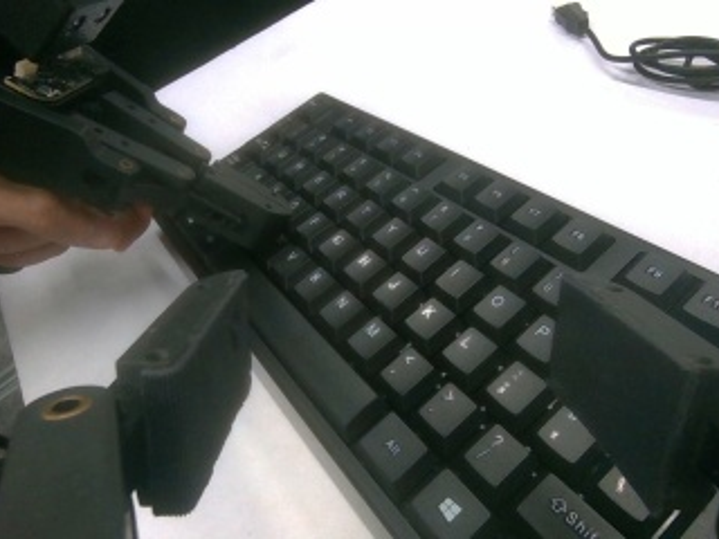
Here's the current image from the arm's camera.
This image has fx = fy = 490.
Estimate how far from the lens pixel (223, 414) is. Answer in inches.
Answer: Around 3.2 in
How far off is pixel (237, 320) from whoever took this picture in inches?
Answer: Around 3.5 in
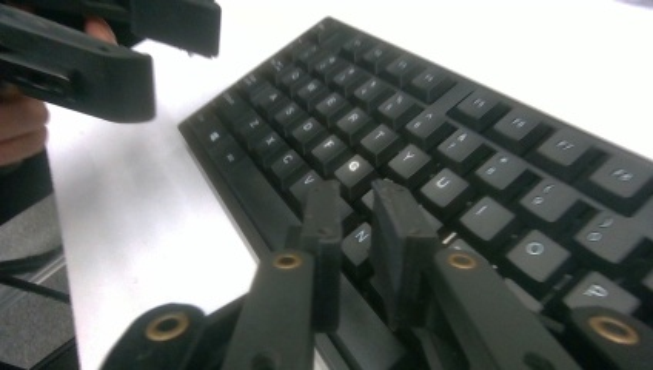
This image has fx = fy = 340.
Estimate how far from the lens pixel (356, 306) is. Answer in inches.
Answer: Around 4.5 in
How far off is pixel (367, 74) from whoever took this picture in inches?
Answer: Around 7.0 in
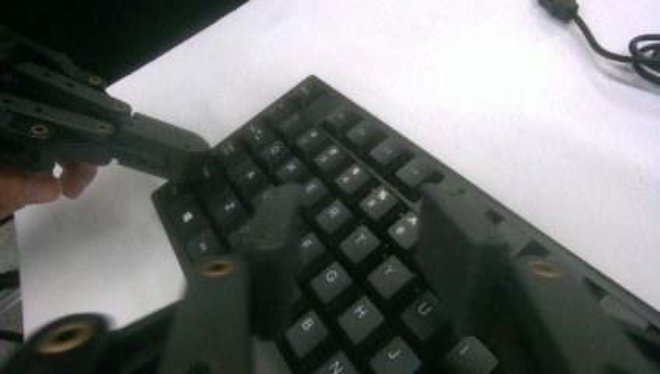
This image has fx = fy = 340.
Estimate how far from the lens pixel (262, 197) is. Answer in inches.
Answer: Around 6.7 in
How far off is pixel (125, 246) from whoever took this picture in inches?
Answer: Around 8.0 in
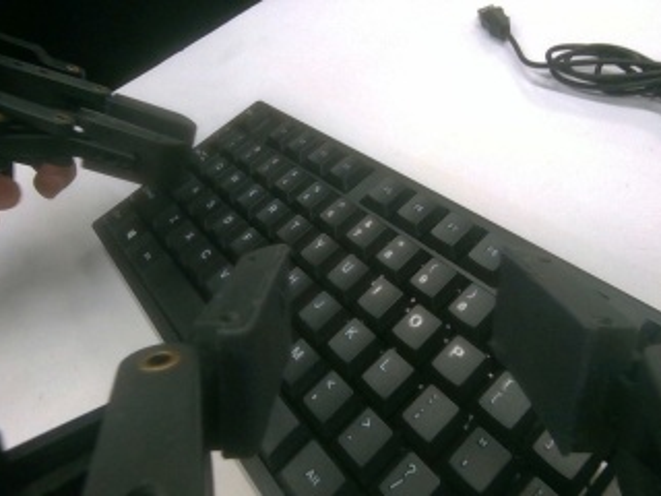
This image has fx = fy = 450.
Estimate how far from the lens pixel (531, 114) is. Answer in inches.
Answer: Around 9.4 in
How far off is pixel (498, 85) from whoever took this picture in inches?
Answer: Around 10.3 in
